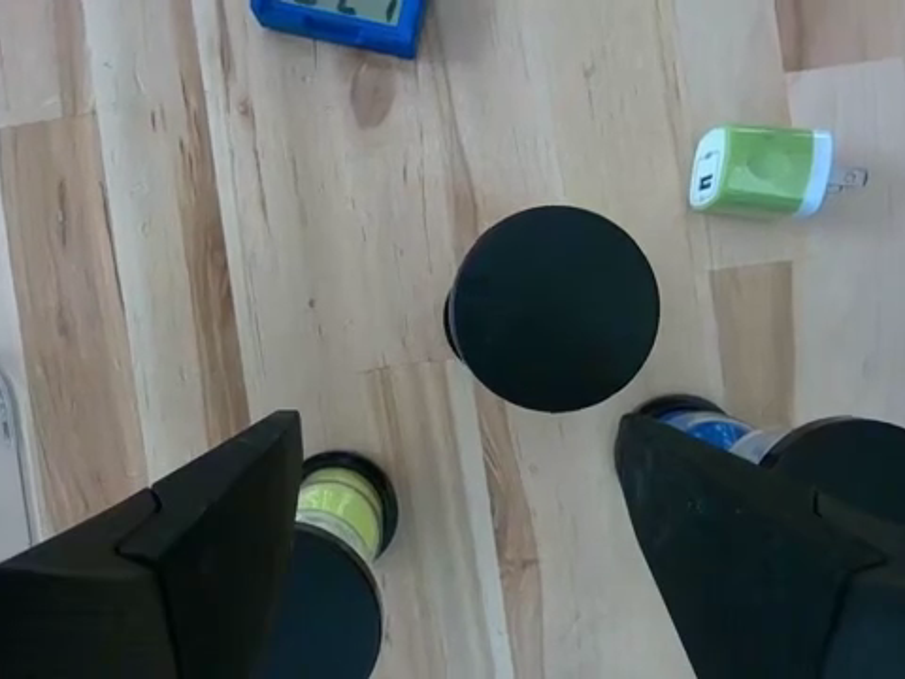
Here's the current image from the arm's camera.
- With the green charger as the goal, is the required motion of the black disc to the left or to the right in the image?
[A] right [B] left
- [A] right
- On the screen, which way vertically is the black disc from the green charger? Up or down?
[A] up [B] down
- [B] down
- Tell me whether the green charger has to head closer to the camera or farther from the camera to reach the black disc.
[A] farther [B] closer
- [B] closer
